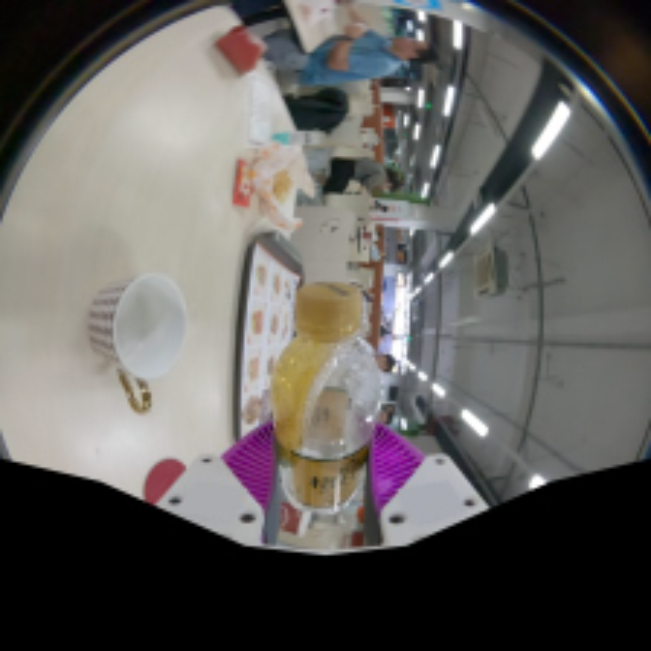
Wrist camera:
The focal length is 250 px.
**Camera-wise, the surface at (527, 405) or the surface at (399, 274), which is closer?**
The surface at (527, 405).

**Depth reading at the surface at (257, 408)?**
About 46.9 cm.

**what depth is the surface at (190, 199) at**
About 24.3 cm.

